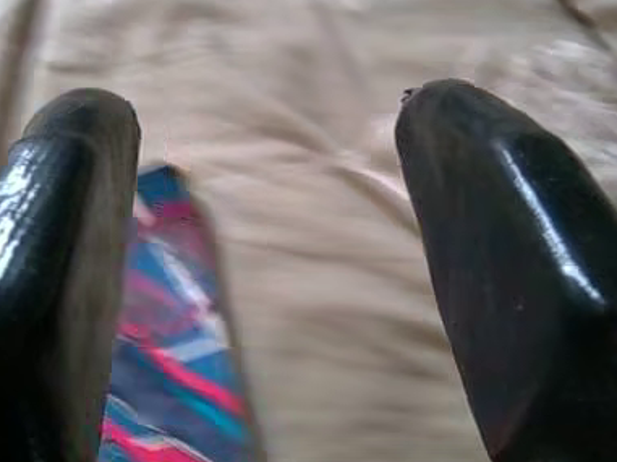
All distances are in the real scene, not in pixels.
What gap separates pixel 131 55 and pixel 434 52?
0.141 m

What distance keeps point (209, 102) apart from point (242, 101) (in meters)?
0.015

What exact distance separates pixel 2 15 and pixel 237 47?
0.130 meters

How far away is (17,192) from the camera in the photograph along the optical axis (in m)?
0.062

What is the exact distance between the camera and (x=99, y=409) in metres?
0.074

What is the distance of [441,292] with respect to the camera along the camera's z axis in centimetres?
9.0

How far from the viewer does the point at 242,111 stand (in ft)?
0.914

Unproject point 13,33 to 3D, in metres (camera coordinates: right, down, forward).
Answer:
(-0.150, -0.100, 0.313)

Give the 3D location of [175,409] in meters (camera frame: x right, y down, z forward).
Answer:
(-0.043, 0.057, 0.210)

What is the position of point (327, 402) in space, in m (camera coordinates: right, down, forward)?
(0.006, 0.055, 0.216)

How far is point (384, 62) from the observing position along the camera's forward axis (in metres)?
0.284

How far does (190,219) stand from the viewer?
0.245 meters

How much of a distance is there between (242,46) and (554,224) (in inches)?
10.05

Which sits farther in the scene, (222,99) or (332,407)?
(222,99)

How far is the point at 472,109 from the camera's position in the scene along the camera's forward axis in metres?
0.083

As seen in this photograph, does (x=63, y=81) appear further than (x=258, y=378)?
Yes

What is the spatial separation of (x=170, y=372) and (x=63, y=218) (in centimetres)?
16.3

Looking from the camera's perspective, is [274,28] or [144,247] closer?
[144,247]

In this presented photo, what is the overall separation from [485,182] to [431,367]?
15.6 centimetres

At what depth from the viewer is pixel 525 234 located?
66 mm

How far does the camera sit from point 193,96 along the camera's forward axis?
28.5 cm
